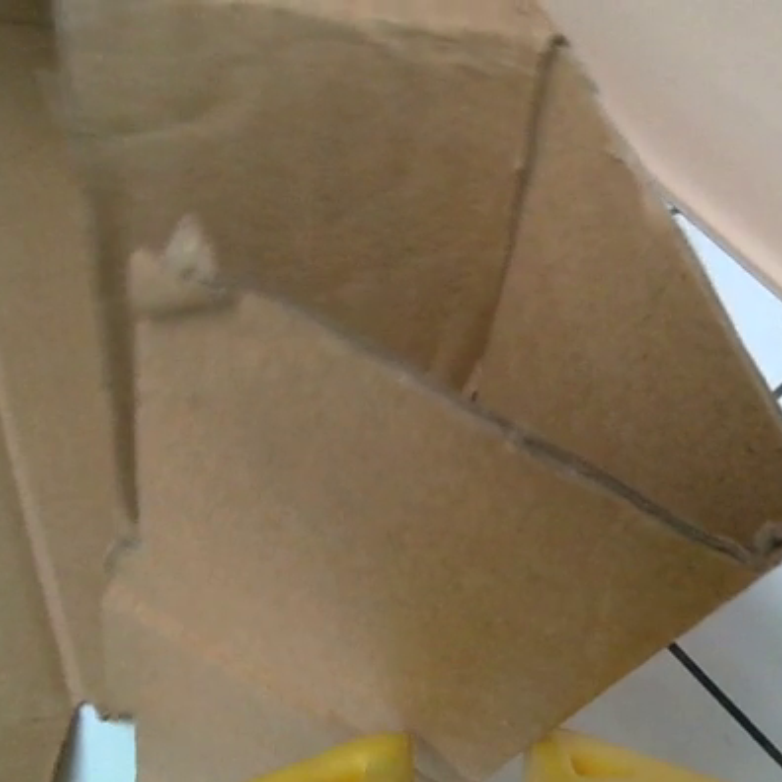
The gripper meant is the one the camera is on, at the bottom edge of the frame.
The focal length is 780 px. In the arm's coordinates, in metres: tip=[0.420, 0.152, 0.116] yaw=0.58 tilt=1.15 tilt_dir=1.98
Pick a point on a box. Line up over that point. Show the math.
Box: pixel (532, 484)
Where the gripper would land: (467, 770)
Offset right in the image ~ -0.012 m (as if seen from straight overhead; perspective puts the point's pixel right of the landing spot)
Offset up in the image ~ 0.007 m
Image right, in the arm's axes = (cos(yaw), sin(yaw)) = (cos(0.58), sin(0.58)) = (0.836, 0.548)
Image up, in the arm's axes = (-sin(yaw), cos(yaw)) = (-0.548, 0.836)
Move = offset right * image right + offset up * image up = -0.012 * (0.836, 0.548) + 0.007 * (-0.548, 0.836) = (-0.014, -0.001) m
Goal = tip + move = (0.420, 0.152) + (-0.014, -0.001) = (0.406, 0.151) m
Distance to move = sqrt((-0.014)**2 + (-0.001)**2) = 0.014 m
Lined up before moving (within 0.02 m)? 0.014 < 0.02, so yes
